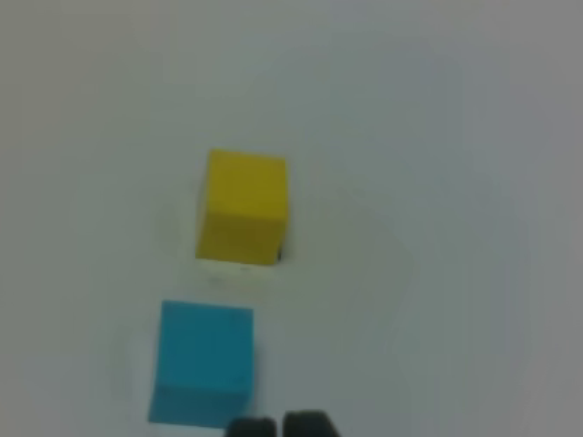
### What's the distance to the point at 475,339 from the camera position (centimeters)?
44.1 cm

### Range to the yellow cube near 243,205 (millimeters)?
407 mm

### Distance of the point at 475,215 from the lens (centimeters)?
49.5 cm

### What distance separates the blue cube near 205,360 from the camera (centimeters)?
35.4 cm

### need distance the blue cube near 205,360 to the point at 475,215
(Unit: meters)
0.208 m

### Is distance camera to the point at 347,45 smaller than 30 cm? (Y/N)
N

